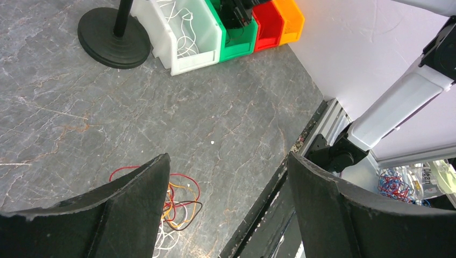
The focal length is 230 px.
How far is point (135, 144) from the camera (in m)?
0.373
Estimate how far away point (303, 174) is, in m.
0.116
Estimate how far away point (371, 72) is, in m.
0.702
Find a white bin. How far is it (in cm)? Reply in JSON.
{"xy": [163, 31], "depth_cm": 39.0}
